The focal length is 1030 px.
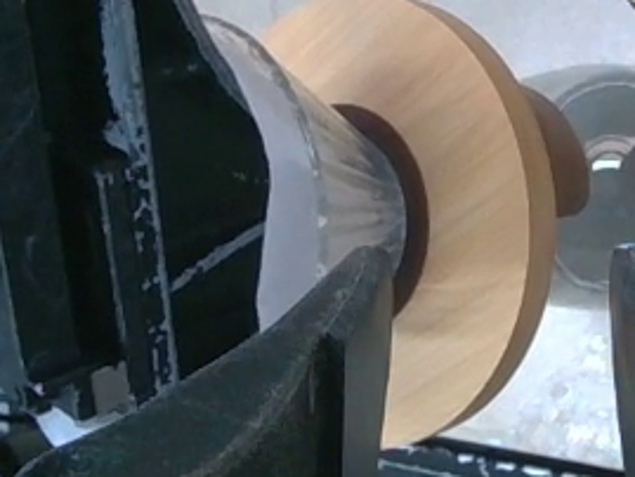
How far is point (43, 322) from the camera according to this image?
0.187 meters

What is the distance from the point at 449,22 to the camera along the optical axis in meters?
0.247

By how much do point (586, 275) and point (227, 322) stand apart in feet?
0.709

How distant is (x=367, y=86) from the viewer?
263 mm

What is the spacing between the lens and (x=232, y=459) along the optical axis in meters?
0.078

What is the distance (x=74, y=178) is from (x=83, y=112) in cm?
1.2

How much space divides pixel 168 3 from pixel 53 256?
0.048 m

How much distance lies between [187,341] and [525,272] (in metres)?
0.079

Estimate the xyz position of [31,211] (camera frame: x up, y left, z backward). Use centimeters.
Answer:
(0.5, 4.6, -18.1)

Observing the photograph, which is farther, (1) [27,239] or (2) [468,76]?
(2) [468,76]

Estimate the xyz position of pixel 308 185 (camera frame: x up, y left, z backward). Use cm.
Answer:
(1.1, 0.1, -20.6)

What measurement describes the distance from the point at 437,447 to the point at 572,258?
0.353ft

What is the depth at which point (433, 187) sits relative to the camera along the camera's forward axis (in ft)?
0.818

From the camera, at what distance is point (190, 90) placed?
0.193m

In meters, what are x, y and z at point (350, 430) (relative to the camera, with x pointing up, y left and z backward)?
(-0.020, -0.004, -0.109)

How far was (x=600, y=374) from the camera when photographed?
381 millimetres

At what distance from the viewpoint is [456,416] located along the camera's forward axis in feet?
0.814

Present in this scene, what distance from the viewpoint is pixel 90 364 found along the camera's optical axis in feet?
0.634
